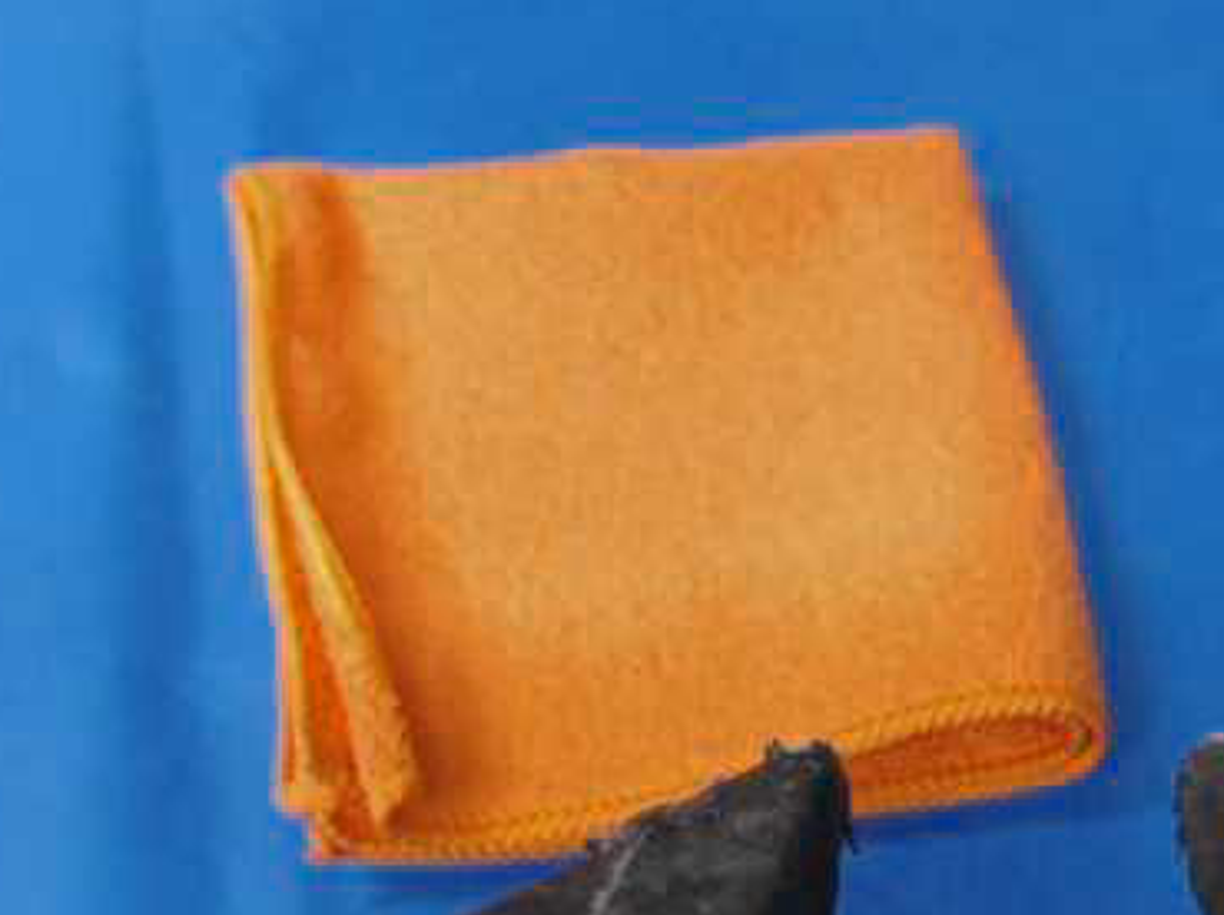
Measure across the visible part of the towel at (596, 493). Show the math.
Actual size ~ 14.1 cm
Endpoints: (257, 521), (1051, 456)
Size in the image = sqrt((1051 - 257)**2 + (521 - 456)**2) = 797 px
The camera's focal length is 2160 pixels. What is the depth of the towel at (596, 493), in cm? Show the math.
Distance = focal length * actual size / size in the image = 2160 * 14.1 / 797 = 38.2 cm
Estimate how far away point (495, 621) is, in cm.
37.4
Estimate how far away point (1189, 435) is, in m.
0.408
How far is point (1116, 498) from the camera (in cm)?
40.0
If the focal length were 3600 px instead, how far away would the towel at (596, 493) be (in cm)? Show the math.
Distance = focal length * actual size / size in the image = 3600 * 14.1 / 797 = 63.7 cm
